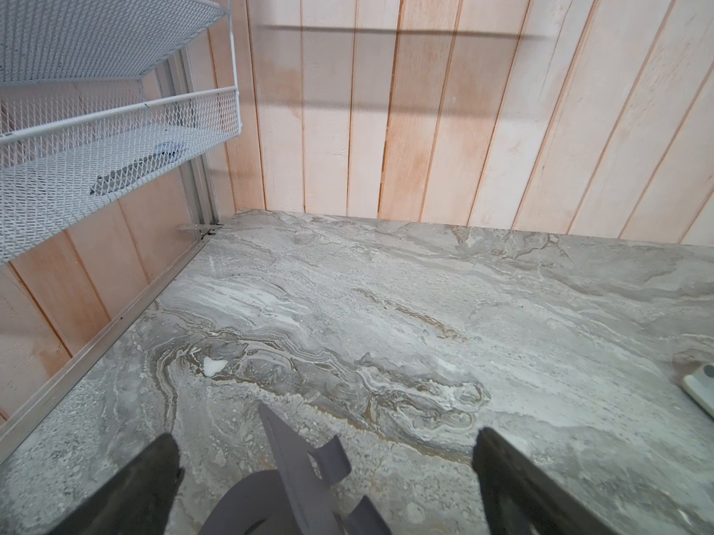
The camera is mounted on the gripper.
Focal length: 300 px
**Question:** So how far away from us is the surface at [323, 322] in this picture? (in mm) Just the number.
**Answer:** 299

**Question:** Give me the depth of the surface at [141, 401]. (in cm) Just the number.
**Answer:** 21.4

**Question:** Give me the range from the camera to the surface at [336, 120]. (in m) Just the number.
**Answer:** 0.431

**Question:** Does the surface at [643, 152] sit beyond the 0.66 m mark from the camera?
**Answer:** no

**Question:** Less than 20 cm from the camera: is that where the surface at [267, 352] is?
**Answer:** no

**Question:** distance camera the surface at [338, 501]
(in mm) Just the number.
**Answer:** 177

